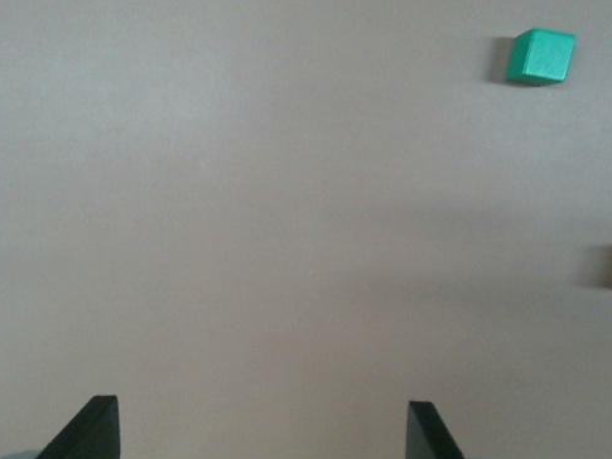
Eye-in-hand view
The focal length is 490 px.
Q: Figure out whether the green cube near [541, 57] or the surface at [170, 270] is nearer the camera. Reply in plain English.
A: The green cube near [541, 57], by the look of it.
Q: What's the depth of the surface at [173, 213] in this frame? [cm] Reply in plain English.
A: Close to 62 centimetres.
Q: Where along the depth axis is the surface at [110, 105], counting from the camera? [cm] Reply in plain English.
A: 60 centimetres, roughly.
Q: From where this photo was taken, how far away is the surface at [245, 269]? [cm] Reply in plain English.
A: Depth: 63 centimetres.
